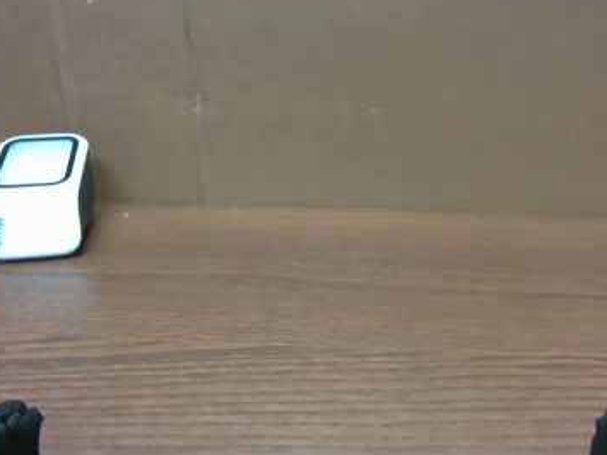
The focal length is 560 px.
> How far away from the viewer does the spot at <298, 380> sit?
A) 374 millimetres
B) 171 millimetres
C) 253 millimetres
D) 552 millimetres
A
> From where this photo was taken, how far away is the spot at <165, 279>?
A) 837 millimetres
B) 176 millimetres
C) 296 millimetres
D) 498 millimetres
D
> Camera-to-spot at <298, 277> range?
A) 192 millimetres
B) 309 millimetres
C) 497 millimetres
D) 119 millimetres
C
> In this picture, how far from the camera is the spot at <503, 178>?
A) 605 millimetres
B) 413 millimetres
C) 282 millimetres
D) 192 millimetres
A
> dist the spot at <79, 17> to the spot at <298, 380>?
A) 873 millimetres
B) 1721 millimetres
C) 443 millimetres
C
